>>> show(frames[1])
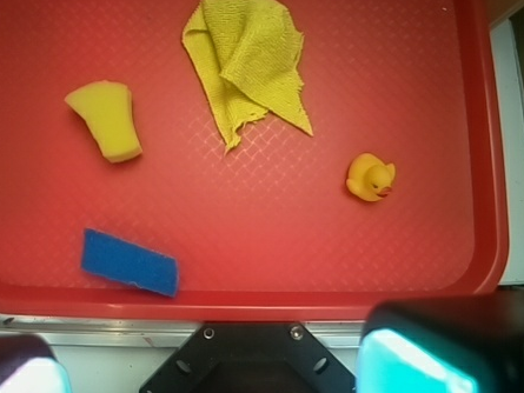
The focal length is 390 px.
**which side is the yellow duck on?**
Right.

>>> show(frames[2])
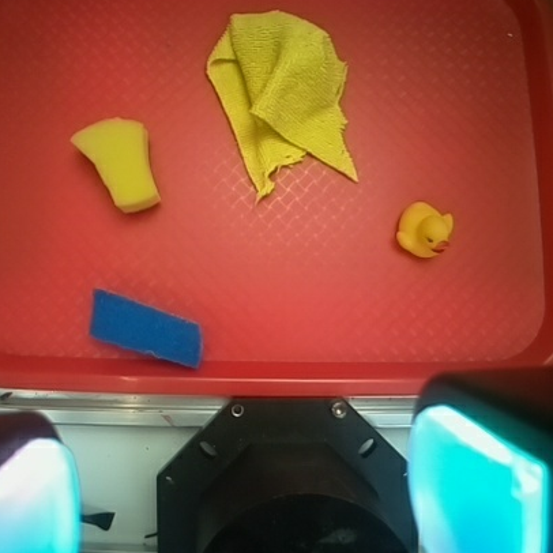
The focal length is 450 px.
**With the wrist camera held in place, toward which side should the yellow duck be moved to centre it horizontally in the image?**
Left.

